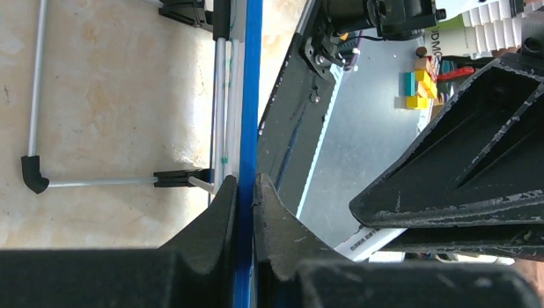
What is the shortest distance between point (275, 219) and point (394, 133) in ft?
2.432

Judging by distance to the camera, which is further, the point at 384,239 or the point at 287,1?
the point at 287,1

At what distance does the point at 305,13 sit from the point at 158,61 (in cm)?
25.7

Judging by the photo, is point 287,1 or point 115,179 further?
point 287,1

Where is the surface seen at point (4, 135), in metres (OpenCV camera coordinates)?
(-0.167, -0.011, 0.225)

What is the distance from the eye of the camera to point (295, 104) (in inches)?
19.26

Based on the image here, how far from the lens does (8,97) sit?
22.5 cm

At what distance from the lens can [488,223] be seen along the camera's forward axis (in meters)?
0.131

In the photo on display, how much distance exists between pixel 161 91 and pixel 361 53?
42.7 centimetres

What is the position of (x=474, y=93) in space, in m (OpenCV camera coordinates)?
(0.078, -0.024, 0.151)

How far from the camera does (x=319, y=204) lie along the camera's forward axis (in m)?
0.551

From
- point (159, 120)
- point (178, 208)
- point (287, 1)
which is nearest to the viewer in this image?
point (159, 120)

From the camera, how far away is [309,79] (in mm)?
512

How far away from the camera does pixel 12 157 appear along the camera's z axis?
0.753ft

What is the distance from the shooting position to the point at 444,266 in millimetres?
35

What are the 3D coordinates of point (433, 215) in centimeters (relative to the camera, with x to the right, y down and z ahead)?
(5.5, 2.1, 13.5)

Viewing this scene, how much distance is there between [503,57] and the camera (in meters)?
0.148

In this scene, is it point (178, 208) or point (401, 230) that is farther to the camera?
point (178, 208)

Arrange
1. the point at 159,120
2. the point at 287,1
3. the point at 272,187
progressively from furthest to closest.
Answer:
the point at 287,1
the point at 159,120
the point at 272,187

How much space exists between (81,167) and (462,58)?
0.959 metres

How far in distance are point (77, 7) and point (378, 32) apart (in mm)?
360

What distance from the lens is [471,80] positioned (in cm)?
15.0

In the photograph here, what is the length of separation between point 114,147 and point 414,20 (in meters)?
0.366
